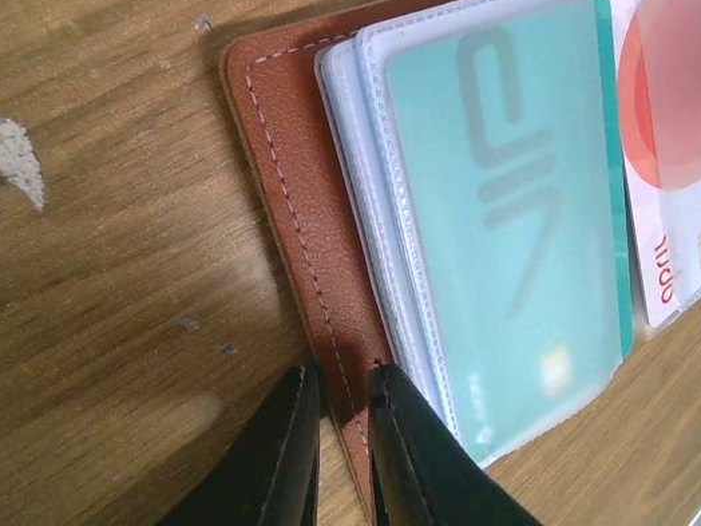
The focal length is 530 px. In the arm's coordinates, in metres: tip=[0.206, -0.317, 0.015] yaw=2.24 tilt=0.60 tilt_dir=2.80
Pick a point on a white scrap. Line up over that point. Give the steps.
White scrap: pixel (0, 138)
Spot straight below the gripper: (341, 397)
Gap right in the picture ≈ -0.048 m
Gap up in the picture ≈ 0.047 m
Picture right, in the arm's axes = (cos(yaw), sin(yaw)) = (cos(2.24), sin(2.24)) = (-0.620, 0.784)
Picture up, in the arm's axes = (-sin(yaw), cos(yaw)) = (-0.784, -0.620)
Move = gap right × picture right + gap up × picture up = -0.048 × (-0.620, 0.784) + 0.047 × (-0.784, -0.620) = (-0.007, -0.067) m
Target = tip + move = (0.206, -0.317) + (-0.007, -0.067) = (0.199, -0.384) m
Distance to move = √((-0.007)² + (-0.067)²) = 0.067 m
Lined up already (within 0.02 m)? 0.067 ≥ 0.02, so no
